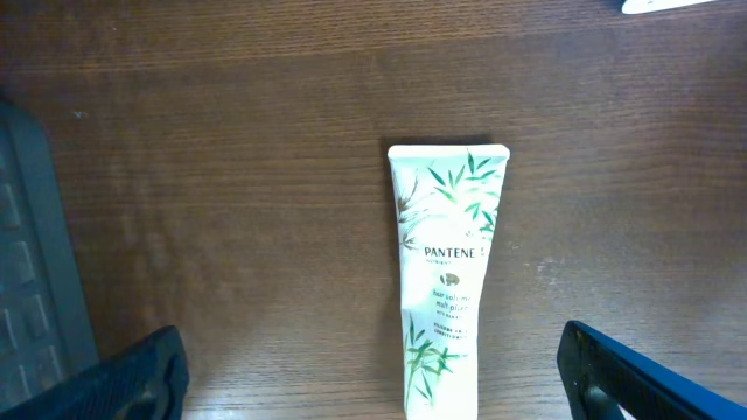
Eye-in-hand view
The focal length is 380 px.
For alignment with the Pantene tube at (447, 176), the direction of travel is right.
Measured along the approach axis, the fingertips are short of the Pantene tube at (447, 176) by 0.154 metres.
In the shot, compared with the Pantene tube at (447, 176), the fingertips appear lower.
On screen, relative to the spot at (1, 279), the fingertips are lower.
